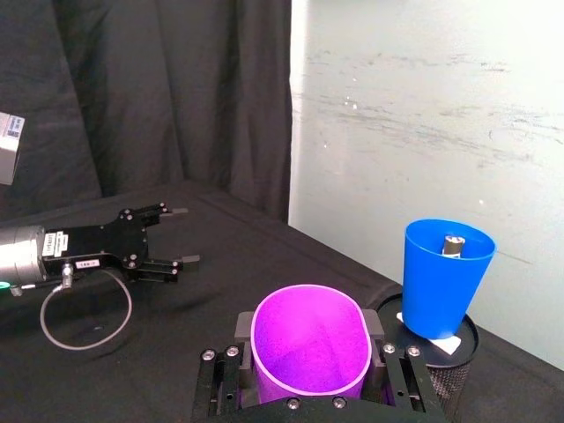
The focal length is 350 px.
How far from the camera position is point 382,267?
2.937ft

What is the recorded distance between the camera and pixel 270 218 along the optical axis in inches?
27.25

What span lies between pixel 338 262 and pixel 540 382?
0.922ft

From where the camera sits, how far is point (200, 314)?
1.447 ft

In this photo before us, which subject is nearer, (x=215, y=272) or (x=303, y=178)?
(x=215, y=272)

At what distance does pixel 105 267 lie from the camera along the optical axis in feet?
1.212

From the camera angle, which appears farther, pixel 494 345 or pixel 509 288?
pixel 509 288

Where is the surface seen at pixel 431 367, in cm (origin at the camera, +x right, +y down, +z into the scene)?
(11.1, 11.4, 25.3)

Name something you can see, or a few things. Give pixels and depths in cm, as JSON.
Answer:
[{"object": "purple cup", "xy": [311, 348], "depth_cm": 16.8}, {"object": "blue cup", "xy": [443, 280], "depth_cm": 24.1}]

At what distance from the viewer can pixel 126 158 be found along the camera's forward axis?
78.8 centimetres

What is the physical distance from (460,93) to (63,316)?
72.4 centimetres

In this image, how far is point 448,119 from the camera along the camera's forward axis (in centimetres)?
66.1

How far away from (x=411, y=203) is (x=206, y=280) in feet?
1.631

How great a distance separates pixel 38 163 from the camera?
26.74 inches

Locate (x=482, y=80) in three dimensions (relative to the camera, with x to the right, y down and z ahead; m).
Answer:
(0.352, -0.230, 0.601)

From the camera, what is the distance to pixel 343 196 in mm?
925

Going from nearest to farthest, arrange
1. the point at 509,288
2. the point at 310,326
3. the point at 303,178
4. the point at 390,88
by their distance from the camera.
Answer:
the point at 310,326
the point at 509,288
the point at 390,88
the point at 303,178

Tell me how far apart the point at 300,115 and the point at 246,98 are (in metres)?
0.161
